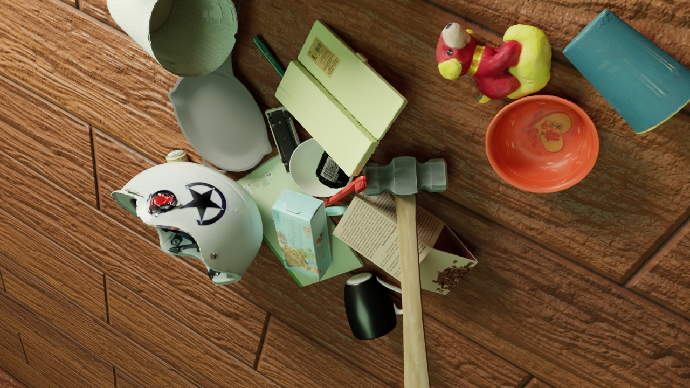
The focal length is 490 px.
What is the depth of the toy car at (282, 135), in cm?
80.3
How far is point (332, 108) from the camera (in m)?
0.671
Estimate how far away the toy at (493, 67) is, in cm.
59.4
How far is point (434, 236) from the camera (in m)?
0.747
